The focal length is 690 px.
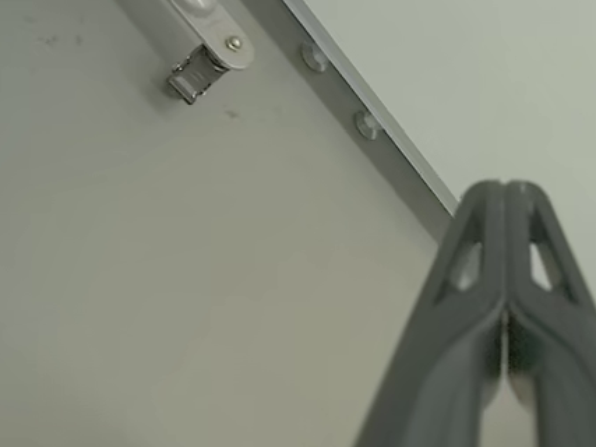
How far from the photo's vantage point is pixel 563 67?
615mm

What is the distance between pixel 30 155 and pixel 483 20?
1.300 ft

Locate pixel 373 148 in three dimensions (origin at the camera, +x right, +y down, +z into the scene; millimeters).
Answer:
(92, -90, 833)

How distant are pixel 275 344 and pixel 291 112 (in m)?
0.251

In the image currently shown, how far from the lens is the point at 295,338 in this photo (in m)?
0.667

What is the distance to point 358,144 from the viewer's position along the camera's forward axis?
817 mm

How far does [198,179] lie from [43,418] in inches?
9.07

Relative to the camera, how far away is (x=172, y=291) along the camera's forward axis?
0.602 metres

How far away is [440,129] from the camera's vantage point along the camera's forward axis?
2.377 ft

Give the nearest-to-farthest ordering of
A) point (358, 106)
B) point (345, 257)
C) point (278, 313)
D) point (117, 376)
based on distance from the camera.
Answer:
point (117, 376)
point (278, 313)
point (345, 257)
point (358, 106)

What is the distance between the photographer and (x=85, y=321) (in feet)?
1.807

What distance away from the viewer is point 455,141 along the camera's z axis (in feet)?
2.380

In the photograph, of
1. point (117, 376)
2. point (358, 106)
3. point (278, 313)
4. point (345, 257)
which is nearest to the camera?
point (117, 376)

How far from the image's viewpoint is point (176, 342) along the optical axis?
1.935ft

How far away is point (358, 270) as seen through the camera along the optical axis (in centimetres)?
75.1

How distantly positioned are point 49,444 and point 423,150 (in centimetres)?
44.2

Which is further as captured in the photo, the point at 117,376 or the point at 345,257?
the point at 345,257

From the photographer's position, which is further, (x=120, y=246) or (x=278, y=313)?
(x=278, y=313)

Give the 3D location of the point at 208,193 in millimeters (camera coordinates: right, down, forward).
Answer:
(-75, -28, 656)

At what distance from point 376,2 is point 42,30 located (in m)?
0.287

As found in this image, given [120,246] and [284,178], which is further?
[284,178]

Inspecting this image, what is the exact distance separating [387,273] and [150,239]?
281 millimetres

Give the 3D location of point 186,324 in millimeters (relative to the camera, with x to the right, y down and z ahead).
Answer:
(-85, 81, 602)
